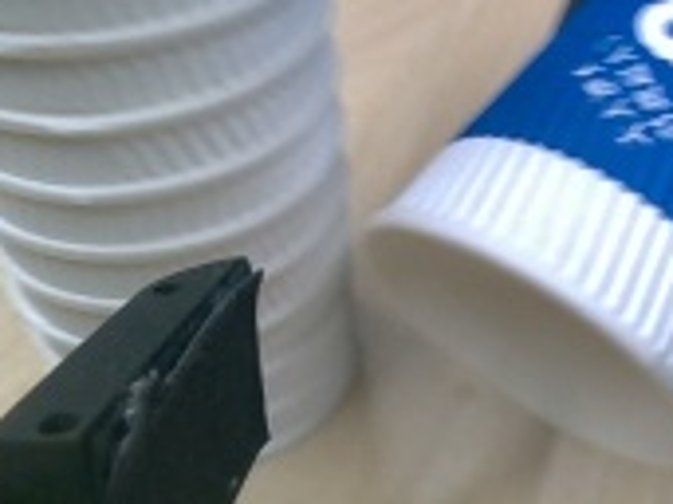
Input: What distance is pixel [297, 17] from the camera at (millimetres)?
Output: 156 millimetres
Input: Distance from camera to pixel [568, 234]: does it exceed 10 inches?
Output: No
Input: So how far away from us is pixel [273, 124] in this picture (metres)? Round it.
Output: 0.16 metres
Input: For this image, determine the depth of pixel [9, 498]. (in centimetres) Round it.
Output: 7 centimetres
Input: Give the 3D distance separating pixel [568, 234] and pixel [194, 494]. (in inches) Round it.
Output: 3 inches
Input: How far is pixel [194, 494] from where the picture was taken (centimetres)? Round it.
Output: 8 centimetres
